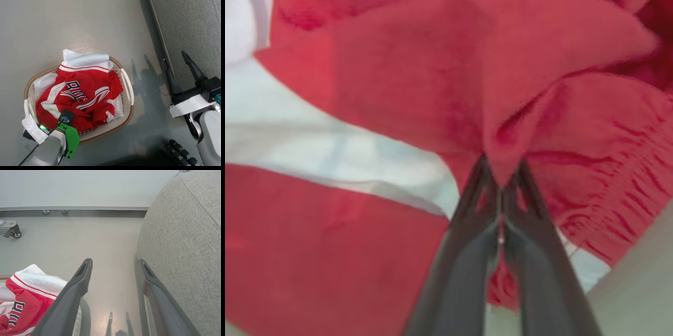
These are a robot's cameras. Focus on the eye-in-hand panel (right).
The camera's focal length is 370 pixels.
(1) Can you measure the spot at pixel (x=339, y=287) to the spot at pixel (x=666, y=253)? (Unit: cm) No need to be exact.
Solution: 11
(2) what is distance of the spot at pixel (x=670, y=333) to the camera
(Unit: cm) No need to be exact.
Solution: 10
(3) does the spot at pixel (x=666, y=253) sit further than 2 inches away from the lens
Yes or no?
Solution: Yes.
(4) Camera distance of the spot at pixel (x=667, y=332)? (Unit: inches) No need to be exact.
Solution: 4
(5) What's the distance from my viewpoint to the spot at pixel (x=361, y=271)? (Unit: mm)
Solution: 126
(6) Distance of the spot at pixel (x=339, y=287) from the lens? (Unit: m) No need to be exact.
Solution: 0.13
